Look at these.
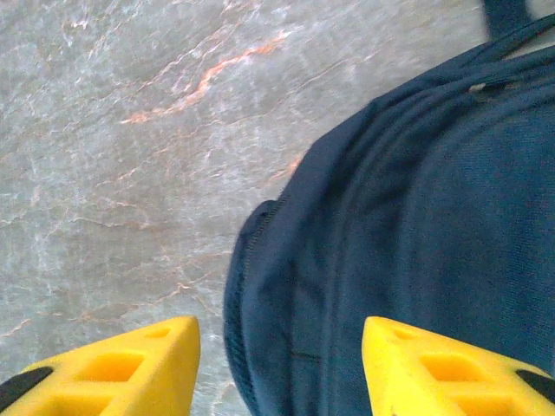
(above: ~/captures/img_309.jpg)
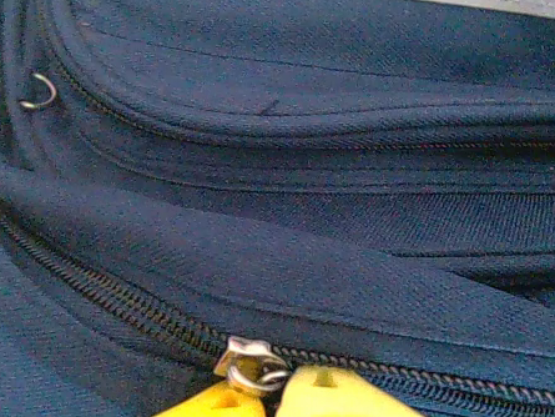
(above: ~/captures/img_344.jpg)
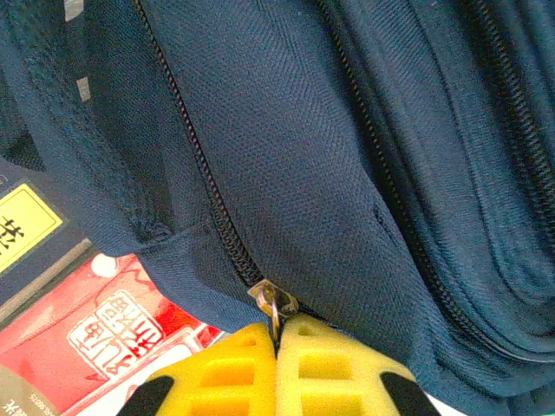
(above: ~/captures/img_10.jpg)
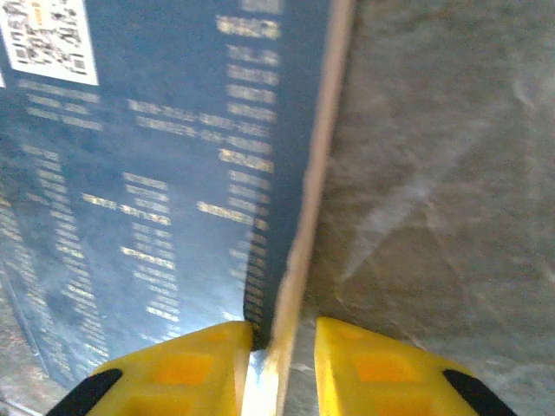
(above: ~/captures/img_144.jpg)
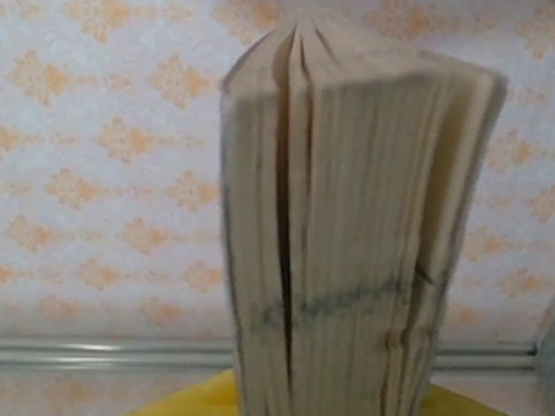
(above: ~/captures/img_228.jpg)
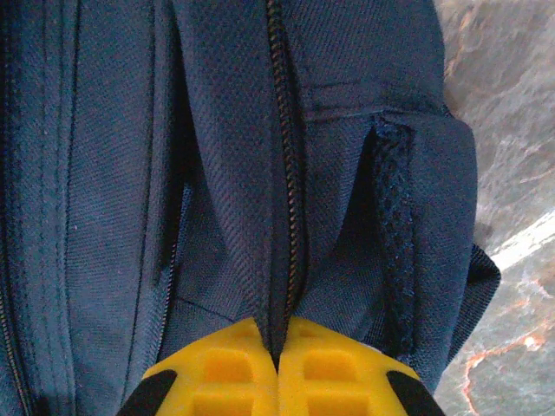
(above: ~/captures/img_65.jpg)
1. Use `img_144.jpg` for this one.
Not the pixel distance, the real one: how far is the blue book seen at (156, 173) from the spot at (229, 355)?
Close to 50 mm.
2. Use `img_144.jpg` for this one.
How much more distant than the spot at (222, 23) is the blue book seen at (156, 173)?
24 mm.
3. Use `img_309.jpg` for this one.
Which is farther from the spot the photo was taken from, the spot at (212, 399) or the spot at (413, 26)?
The spot at (212, 399) is farther.
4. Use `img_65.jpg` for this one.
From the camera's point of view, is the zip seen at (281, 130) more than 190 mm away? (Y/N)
N.
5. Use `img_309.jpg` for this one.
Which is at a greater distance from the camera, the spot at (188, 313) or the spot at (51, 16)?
The spot at (51, 16), I'd say.
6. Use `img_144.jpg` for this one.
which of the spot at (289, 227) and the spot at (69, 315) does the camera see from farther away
The spot at (69, 315) lies farther out.
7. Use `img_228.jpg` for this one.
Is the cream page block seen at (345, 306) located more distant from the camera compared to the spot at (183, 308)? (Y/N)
N.
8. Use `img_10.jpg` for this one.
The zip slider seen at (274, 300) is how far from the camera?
Roughly 89 mm from the viewpoint.
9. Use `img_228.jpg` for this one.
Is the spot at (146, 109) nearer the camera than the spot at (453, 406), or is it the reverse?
It looks like the spot at (453, 406) is nearer.
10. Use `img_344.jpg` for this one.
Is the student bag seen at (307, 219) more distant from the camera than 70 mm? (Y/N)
Y.
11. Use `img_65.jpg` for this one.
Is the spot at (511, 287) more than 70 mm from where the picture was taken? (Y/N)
Y.
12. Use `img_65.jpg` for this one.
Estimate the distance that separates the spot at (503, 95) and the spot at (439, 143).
Estimated: 36 mm.
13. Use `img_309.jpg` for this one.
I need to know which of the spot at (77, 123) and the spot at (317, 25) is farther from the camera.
The spot at (77, 123) is the more distant one.
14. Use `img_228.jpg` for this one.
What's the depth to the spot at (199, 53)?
The camera is 580 mm from the spot at (199, 53).
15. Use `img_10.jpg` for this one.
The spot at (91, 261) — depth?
Estimated at 183 mm.
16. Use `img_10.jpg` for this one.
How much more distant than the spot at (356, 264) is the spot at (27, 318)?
93 mm more distance.
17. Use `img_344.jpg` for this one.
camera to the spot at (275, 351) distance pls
Its depth is about 83 mm.
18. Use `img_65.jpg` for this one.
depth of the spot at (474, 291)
Somewhere near 119 mm.
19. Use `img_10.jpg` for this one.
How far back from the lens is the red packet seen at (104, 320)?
The red packet seen at (104, 320) sits about 178 mm away.
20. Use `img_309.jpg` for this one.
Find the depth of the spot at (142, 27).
The depth is 317 mm.
